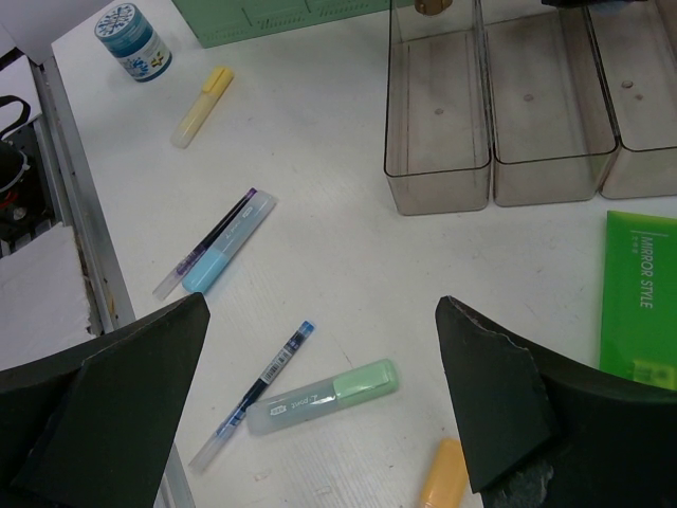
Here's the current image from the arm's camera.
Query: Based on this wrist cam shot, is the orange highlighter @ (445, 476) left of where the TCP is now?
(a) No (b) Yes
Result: a
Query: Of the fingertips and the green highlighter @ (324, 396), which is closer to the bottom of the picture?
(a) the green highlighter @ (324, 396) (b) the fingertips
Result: a
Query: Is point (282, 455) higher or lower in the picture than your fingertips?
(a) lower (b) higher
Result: a
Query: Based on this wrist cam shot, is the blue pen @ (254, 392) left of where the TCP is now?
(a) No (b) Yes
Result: b
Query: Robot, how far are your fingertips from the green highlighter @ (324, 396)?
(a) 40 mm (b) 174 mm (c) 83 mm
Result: b
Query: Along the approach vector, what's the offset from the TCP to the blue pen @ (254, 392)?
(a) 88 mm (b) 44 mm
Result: b
